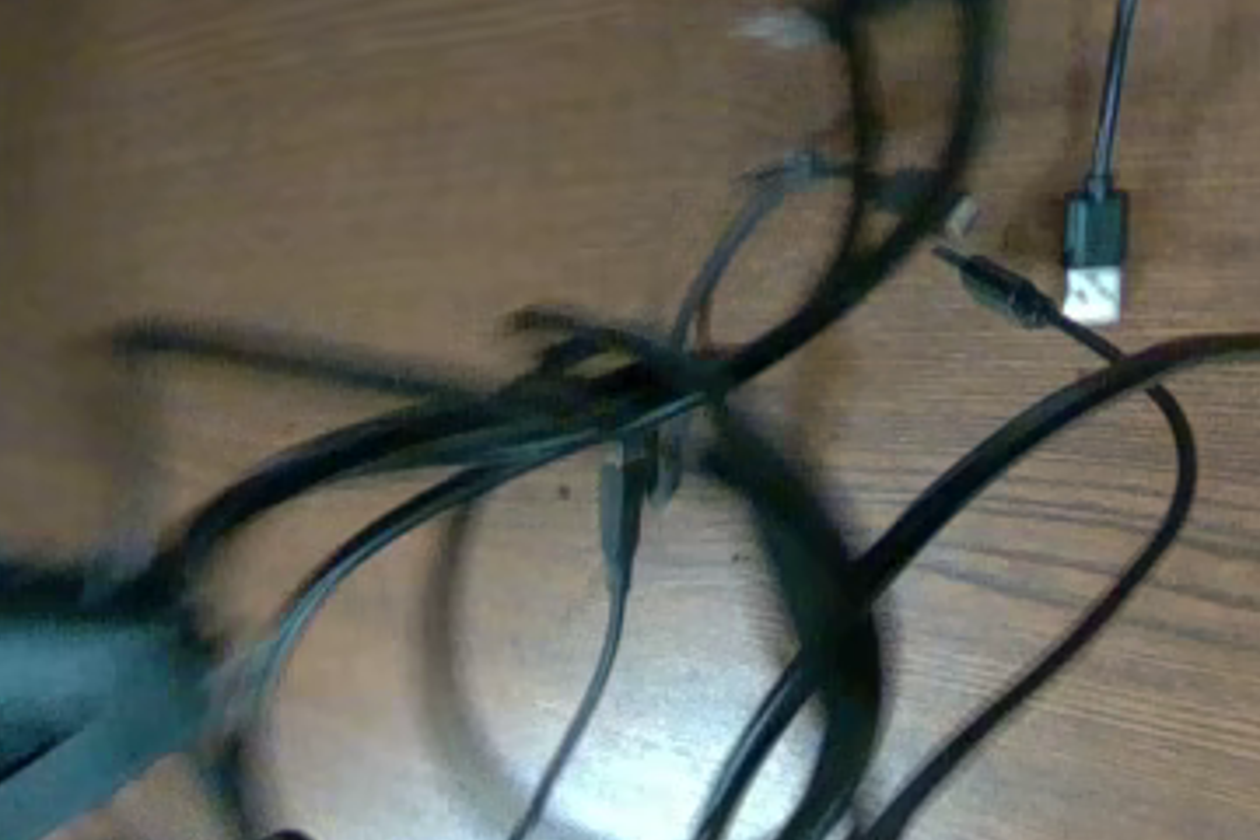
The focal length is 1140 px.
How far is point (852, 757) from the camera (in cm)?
32.5
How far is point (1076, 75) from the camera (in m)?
0.261
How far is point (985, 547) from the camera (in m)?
0.291
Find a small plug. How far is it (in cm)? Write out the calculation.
Pixel: (1100, 204)
Opposite edges: (1092, 324), (1097, 184)
Apparent size = √((1097 - 1092)² + (324 - 184)²) = 140 px
True size ≈ 3.2 cm
Depth = focal length × true size / apparent size = 1140 × 3.2 / 140 = 26.1 cm
